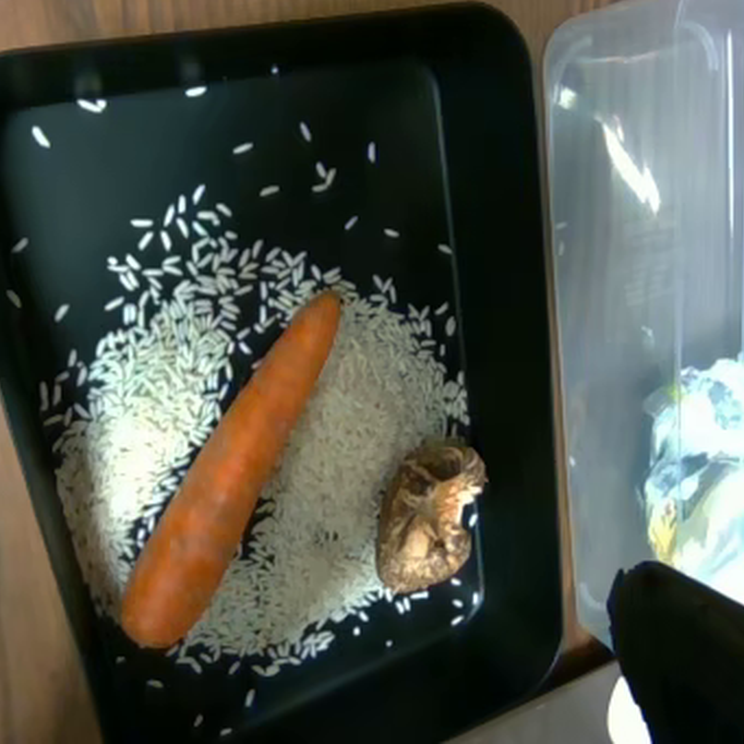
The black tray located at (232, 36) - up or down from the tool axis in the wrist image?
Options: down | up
up
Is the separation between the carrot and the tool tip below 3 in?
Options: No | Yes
No
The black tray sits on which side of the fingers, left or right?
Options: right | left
left
